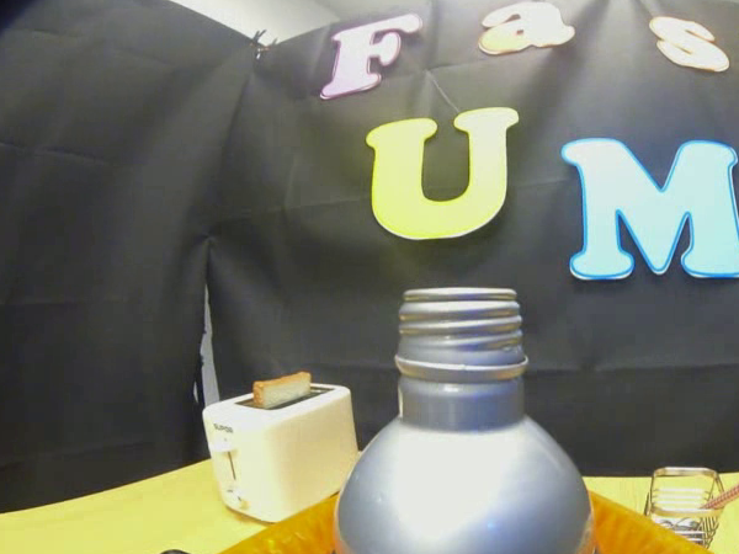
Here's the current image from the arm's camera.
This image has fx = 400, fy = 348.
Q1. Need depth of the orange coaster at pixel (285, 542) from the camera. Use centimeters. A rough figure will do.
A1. Estimated at 9cm.

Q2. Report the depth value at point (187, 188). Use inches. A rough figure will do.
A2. It's roughly 39in from the lens.

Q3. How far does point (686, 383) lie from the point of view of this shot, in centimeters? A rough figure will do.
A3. Somewhere near 47cm.

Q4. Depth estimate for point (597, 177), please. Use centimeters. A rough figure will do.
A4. The camera is 60cm from point (597, 177).

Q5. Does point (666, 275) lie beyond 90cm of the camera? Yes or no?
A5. No

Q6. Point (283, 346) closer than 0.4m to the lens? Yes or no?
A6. No

